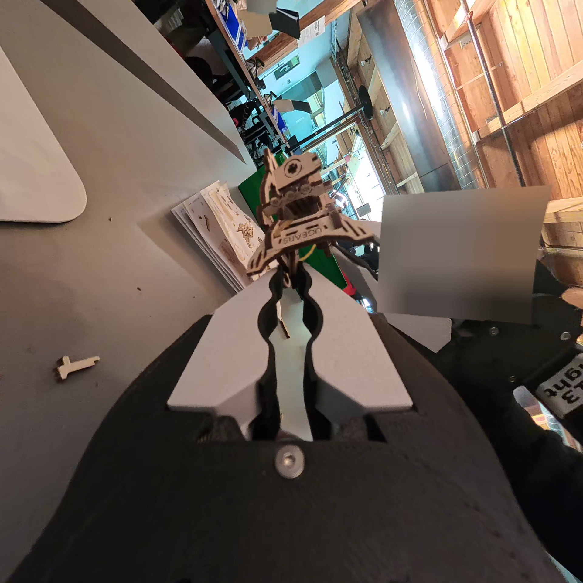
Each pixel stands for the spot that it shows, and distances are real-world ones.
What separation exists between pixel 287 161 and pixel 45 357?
0.136 metres

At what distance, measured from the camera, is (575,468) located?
252 millimetres

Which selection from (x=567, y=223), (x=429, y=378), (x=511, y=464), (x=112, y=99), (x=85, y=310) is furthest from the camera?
(x=567, y=223)

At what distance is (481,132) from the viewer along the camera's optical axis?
3.221 m

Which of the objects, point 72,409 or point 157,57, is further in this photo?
point 157,57

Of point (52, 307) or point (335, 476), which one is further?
point (52, 307)

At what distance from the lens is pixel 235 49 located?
179.7 centimetres

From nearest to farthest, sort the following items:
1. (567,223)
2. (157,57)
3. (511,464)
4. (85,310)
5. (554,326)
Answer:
(85,310) < (554,326) < (511,464) < (157,57) < (567,223)

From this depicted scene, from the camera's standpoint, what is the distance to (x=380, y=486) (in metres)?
0.046

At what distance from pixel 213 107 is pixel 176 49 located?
245.6 cm

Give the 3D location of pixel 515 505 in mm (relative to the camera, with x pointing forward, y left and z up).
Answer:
(47, -43, -41)

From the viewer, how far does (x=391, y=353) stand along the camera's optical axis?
0.078 metres

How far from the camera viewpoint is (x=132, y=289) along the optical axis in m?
0.149

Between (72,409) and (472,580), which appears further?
(72,409)

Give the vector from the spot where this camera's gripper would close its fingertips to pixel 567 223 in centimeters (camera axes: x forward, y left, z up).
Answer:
(289.8, -343.6, 82.7)

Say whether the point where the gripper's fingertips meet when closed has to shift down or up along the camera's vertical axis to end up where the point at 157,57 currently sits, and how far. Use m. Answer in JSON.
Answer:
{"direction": "up", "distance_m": 0.329}

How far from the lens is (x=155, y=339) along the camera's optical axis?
0.148 meters

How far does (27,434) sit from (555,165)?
4558 millimetres

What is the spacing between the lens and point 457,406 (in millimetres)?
63

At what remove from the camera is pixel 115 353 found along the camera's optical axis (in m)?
0.123

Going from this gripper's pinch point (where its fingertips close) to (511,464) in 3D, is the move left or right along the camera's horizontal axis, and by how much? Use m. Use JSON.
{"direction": "right", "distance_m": 0.237}

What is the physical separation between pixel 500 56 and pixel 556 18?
736mm

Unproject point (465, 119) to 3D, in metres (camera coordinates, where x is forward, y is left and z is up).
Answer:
(3.133, -2.231, 2.204)

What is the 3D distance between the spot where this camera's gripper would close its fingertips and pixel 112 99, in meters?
0.227

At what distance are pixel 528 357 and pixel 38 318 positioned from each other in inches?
10.48

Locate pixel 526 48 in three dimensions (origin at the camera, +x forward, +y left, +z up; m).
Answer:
(2.636, -2.538, 2.616)

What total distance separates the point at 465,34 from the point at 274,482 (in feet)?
16.410
